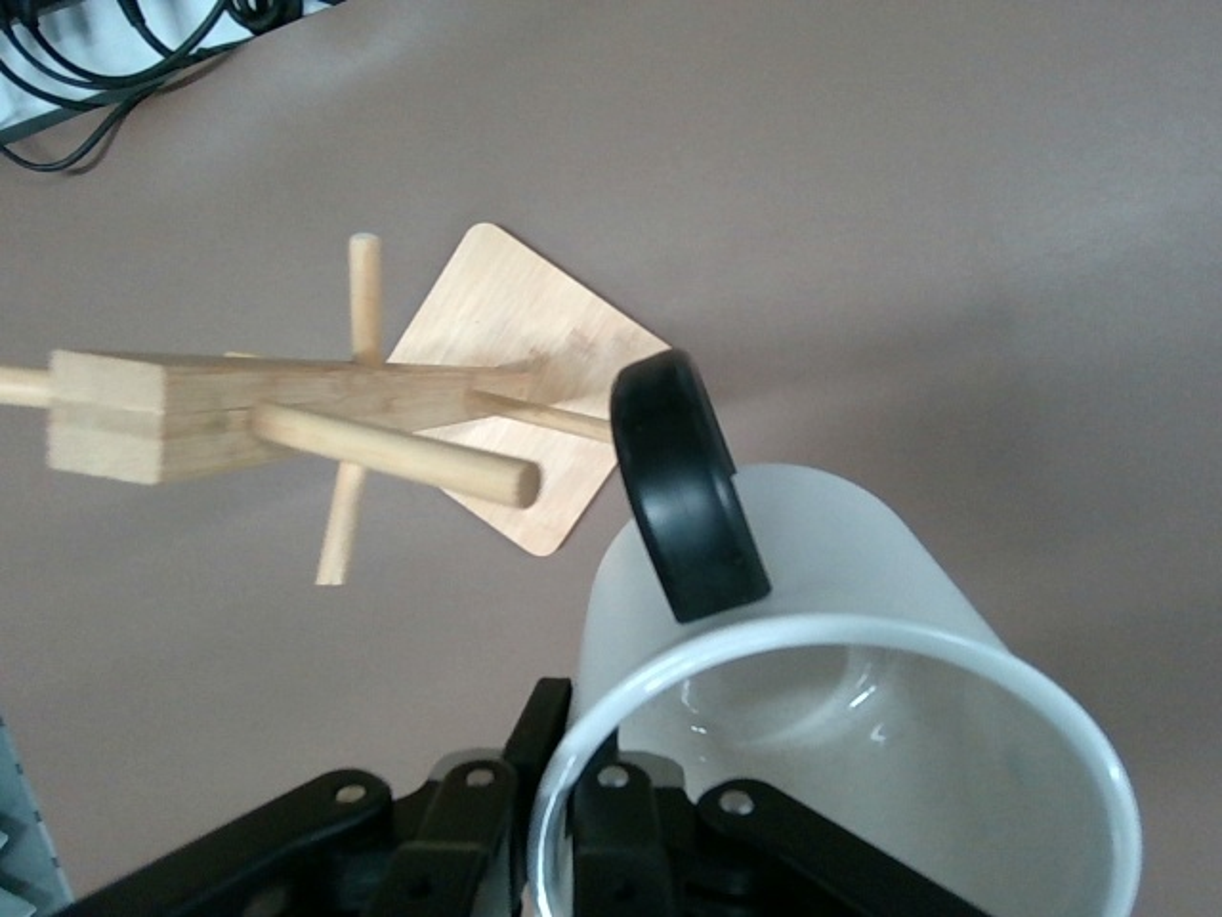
Prompt: Locate the black handle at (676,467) in 3D relative to the camera. Output x, y, z in inches, where the axes are x right, y down, z forward.
Response: [0.4, 0.0, 4.5]

Prompt: Roughly where is the cup relative to the camera, in inches? Use x right, y down, z forward for the axes and give x, y, z.
Response: [2.6, 2.4, 7.8]

